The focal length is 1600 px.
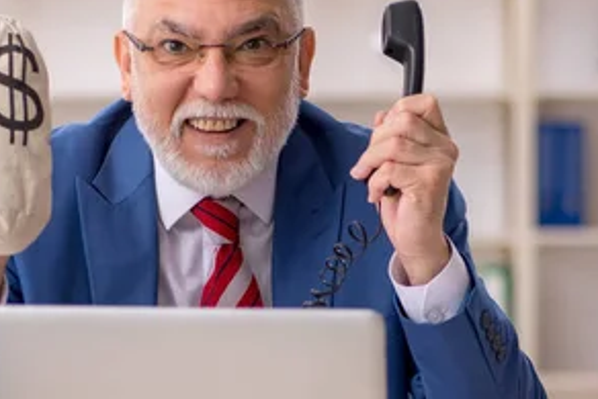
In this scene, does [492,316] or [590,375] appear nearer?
[492,316]

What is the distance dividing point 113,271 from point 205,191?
16cm

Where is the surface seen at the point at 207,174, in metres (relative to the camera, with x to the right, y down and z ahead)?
(-0.11, -0.03, 1.99)

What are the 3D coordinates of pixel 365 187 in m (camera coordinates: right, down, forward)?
(0.08, -0.02, 2.03)

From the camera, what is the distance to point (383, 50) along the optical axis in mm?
1701

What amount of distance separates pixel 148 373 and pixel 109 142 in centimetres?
79

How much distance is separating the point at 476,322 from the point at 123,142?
59 centimetres

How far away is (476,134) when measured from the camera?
4872mm

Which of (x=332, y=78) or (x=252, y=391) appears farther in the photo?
(x=332, y=78)

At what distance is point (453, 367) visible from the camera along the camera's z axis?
5.67 ft

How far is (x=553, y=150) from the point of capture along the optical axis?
15.4ft

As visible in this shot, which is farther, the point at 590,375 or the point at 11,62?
the point at 590,375

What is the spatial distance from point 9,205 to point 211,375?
0.24m

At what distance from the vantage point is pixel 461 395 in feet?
5.77

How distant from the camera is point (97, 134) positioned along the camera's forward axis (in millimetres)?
2075

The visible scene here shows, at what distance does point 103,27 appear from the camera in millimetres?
4831

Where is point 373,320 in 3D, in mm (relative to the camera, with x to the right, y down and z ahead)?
(63, 102, 1352)

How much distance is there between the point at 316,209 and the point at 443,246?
1.14ft

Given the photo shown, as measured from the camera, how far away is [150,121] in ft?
6.53

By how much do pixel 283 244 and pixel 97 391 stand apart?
0.65 meters

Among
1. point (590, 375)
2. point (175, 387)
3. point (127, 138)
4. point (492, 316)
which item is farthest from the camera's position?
point (590, 375)

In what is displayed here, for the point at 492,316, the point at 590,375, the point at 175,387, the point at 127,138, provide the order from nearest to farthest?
1. the point at 175,387
2. the point at 492,316
3. the point at 127,138
4. the point at 590,375

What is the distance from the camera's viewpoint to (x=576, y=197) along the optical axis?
186 inches
